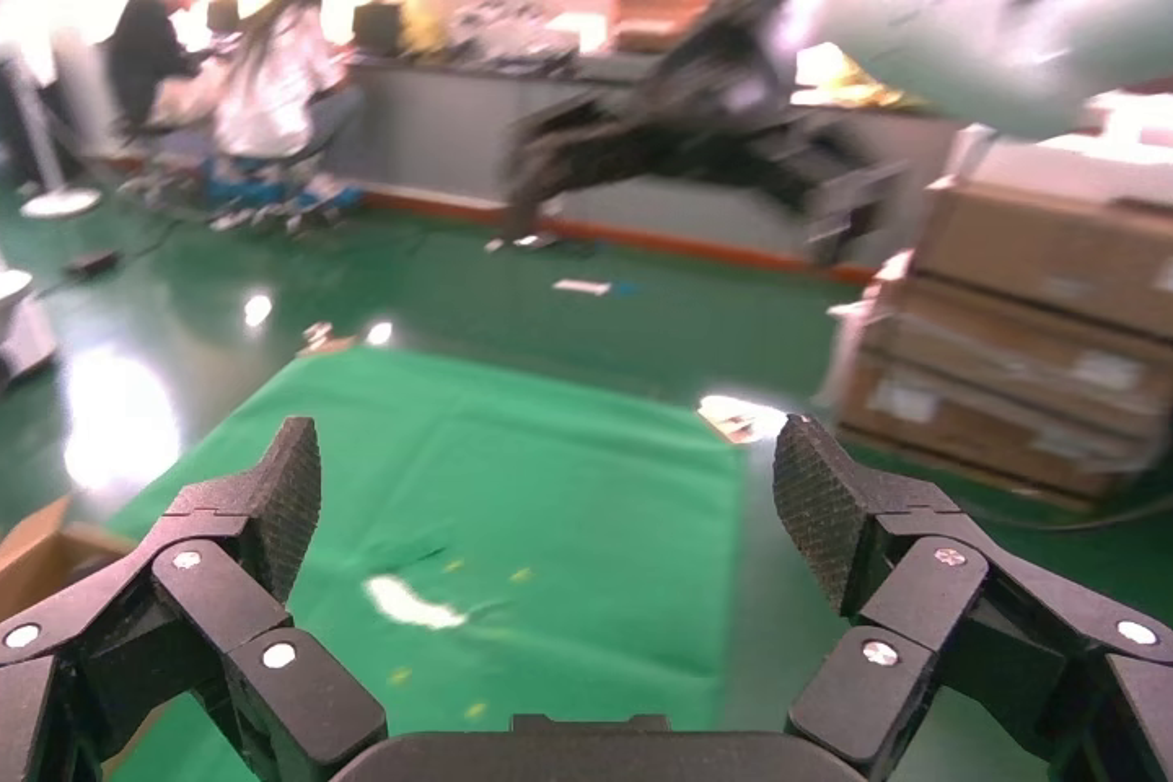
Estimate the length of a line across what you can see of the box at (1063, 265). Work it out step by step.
Real size ≈ 19.8 cm
Endpoints: (1052, 308), (1081, 203)
Size in the image = √((1081 − 1052)² + (308 − 203)²) = 109 px
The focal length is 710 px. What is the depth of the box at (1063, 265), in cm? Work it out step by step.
Depth = focal length × real size / size in the image = 710 × 19.8 / 109 = 129.0 cm
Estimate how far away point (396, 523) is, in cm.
70.0
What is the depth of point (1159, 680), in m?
0.082
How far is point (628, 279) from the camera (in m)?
2.858
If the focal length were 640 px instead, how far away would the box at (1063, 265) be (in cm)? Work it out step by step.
Depth = focal length × real size / size in the image = 640 × 19.8 / 109 = 116.3 cm
